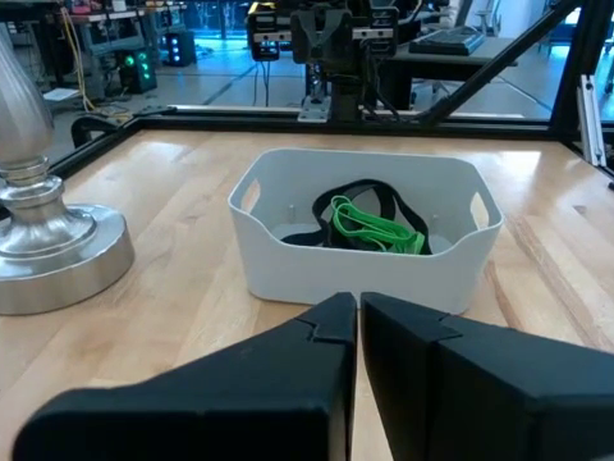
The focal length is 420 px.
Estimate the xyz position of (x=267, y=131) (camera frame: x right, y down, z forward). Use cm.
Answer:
(-6.7, -17.2, 72.3)

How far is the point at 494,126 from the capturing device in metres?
0.705

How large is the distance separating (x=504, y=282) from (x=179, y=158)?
1.542 feet

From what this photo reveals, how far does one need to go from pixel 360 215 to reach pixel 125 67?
3.952m

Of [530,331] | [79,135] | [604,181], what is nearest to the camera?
[530,331]

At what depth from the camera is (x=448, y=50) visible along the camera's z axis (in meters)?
1.092

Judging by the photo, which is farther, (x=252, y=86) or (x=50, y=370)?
(x=252, y=86)

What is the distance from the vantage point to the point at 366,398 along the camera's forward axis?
252 mm

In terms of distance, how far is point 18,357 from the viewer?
28.5 cm

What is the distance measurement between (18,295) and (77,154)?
0.332 m

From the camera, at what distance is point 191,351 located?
289mm

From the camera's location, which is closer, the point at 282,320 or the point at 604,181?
the point at 282,320

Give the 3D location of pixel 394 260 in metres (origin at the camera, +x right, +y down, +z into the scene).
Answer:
(0.062, 0.021, 0.290)

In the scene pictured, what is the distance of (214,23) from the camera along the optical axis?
4077 millimetres

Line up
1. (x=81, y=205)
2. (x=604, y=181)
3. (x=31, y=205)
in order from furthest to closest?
(x=604, y=181)
(x=81, y=205)
(x=31, y=205)

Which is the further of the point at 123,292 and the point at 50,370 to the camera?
the point at 123,292

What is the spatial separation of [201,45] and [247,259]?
4.398m

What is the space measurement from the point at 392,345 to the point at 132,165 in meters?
0.585

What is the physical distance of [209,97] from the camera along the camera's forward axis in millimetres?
3279

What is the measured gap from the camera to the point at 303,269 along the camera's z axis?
1.010 feet

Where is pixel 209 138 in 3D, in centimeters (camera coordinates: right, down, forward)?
(-16.2, -15.2, 69.3)

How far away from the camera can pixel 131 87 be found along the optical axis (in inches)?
147.47

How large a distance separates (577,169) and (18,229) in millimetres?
667
